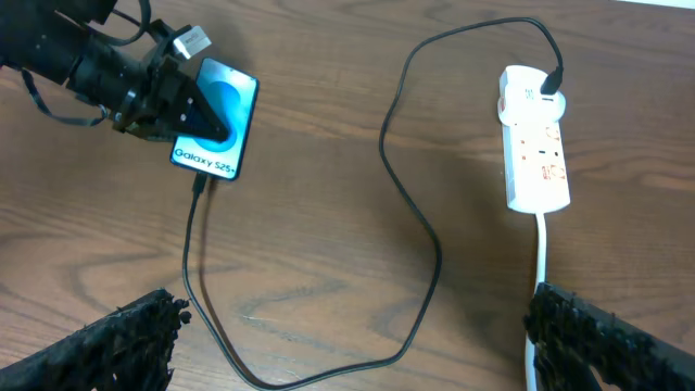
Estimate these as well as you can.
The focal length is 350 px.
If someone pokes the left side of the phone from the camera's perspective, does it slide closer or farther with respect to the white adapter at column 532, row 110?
closer
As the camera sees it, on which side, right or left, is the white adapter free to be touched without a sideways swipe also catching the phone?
right
